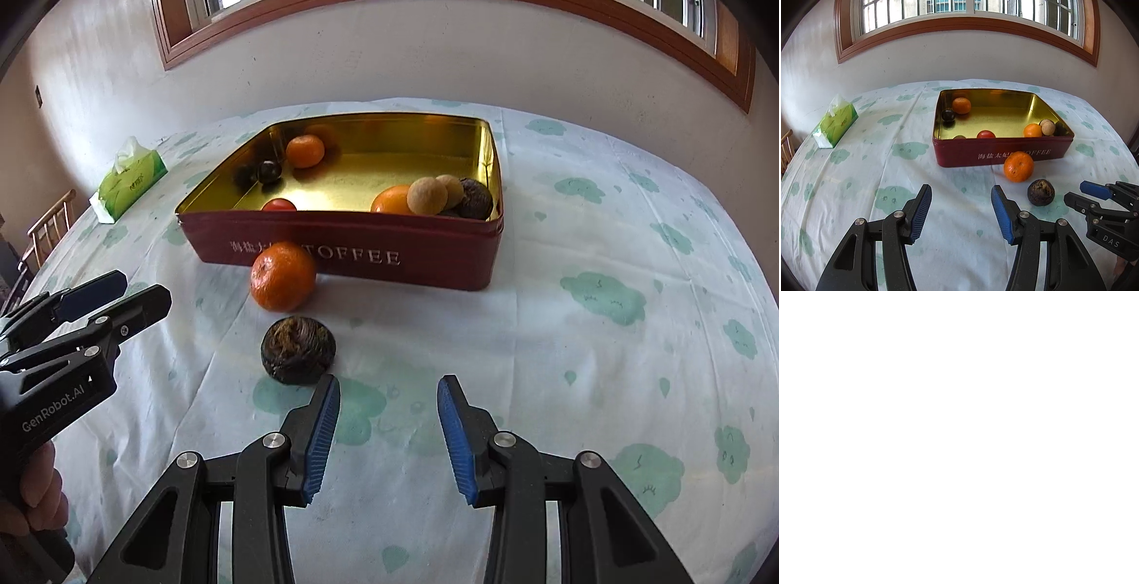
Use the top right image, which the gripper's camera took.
<question>Give the depth of the dark round fruit at (x=948, y=115) relative to the camera. (Unit: metres)</question>
<answer>0.266</answer>
<question>Estimate depth: the orange at (x=1018, y=166). (Unit: metres)</question>
<answer>0.161</answer>
<question>Depth check: is the toffee tin at (x=1002, y=153) in front of the dark wrinkled fruit at (x=1040, y=191) from the camera's point of view? (Y/N)</question>
<answer>N</answer>
<question>Could you estimate how far the tabletop at (x=848, y=201) is from the camera in metres?</question>
<answer>0.149</answer>
<question>Find the distance between pixel (x=880, y=110) and the camera. (Unit: metres)</question>
<answer>0.344</answer>
<question>What is the depth value of pixel (x=887, y=111) in metres?</question>
<answer>0.331</answer>
